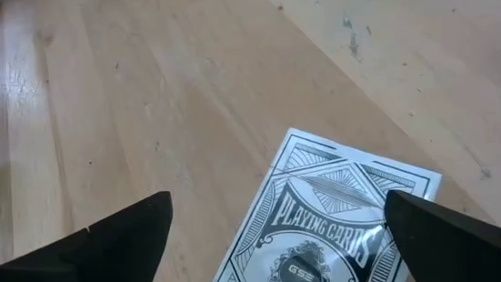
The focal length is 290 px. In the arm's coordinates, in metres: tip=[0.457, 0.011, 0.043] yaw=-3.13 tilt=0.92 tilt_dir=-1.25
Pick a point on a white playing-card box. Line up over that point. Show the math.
White playing-card box: at (322, 232)
Going straight down, the gripper lands at: (298, 222)
Offset right in the image ≈ 0.011 m
Offset up in the image ≈ -0.005 m
Image right, in the arm's axes = (cos(yaw), sin(yaw)) = (cos(-3.13), sin(-3.13)) = (-1.000, -0.012)
Image up, in the arm's axes = (-sin(yaw), cos(yaw)) = (0.012, -1.000)
Move = offset right · image right + offset up · image up = 0.011 · (-1.000, -0.012) + (-0.005) · (0.012, -1.000) = (-0.011, 0.005) m
Target = tip + move = (0.457, 0.011) + (-0.011, 0.005) = (0.446, 0.016) m
Length of the move = √((-0.011)² + 0.005²) = 0.012 m
Lined up already (within 0.02 m)? 0.012 < 0.02, so yes
